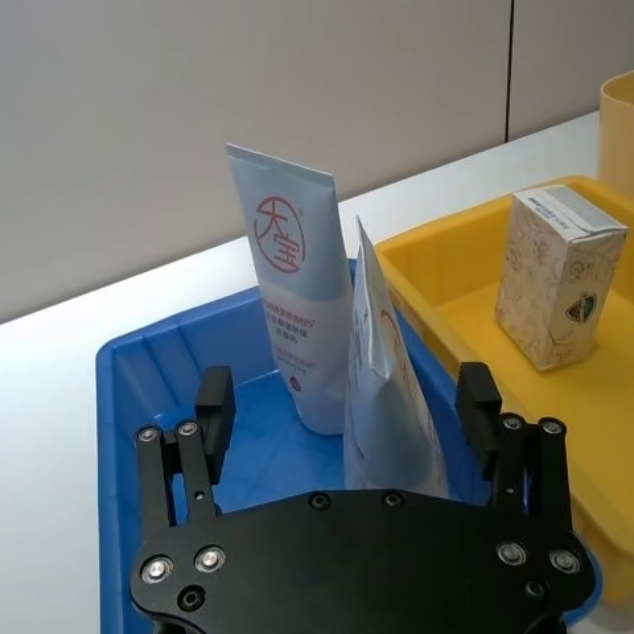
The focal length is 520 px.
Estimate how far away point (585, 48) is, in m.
0.569
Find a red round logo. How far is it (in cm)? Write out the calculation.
Position in the image: (280, 238)
Endpoints: (265, 198), (293, 272)
Apparent size = √((293 − 265)² + (272 − 198)²) = 79 px
True size ≈ 3.6 cm
Distance from the camera = focal length × true size ÷ apparent size = 520 × 3.6 ÷ 79 = 23.7 cm
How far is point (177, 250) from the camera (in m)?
0.517
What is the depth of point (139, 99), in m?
0.427
